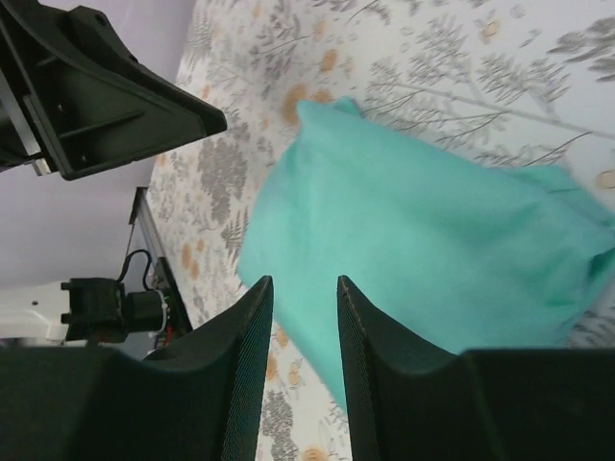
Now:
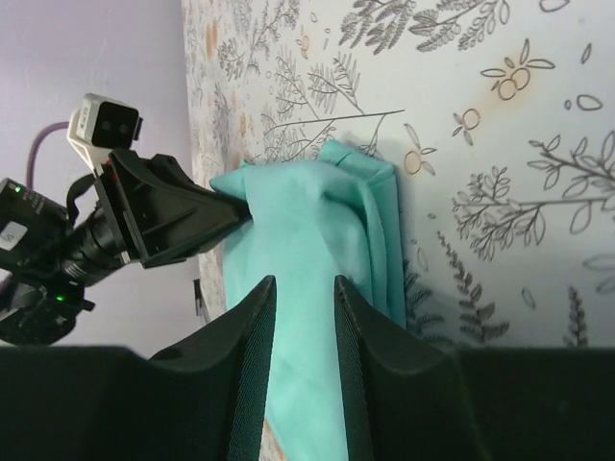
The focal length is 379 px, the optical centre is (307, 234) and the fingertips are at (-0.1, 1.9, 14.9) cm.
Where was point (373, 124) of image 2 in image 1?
[567, 135]
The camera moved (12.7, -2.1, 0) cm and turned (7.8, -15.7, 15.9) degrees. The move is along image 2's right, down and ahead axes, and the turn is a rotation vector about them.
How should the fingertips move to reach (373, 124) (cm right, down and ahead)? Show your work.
In image 1: (567, 135)
Lens distortion: small
Corrected for the turn = (567, 135) rotated by (-7.8, 15.7, -15.9) degrees = (698, 73)
Parallax in x = 698 - 373 = 325 px
Pixels from centre = 698 - 307 = 391 px
Depth = (focal length * move right - pixels from centre * move ahead) / parallax = (379 * 12.7 - 391 * 0) / 325 = (4813.3 - 0) / 325 = 4813.3 / 325 = 14.8 cm
Right of the camera = (x - centre x) * depth / focal length = (373 - 307) * 14.8 / 379 = 2.6 cm
Down from the camera = (y - centre y) * depth / focal length = (124 - 234) * 14.8 / 379 = -4.3 cm
Offset = (right, down, depth) - fingertips = (2.6, -4.3, 14.8) - (-0.1, 1.9, 14.9) = (2.7, -6.2, -0.1) cm
Is that point where the fingertips would close? no
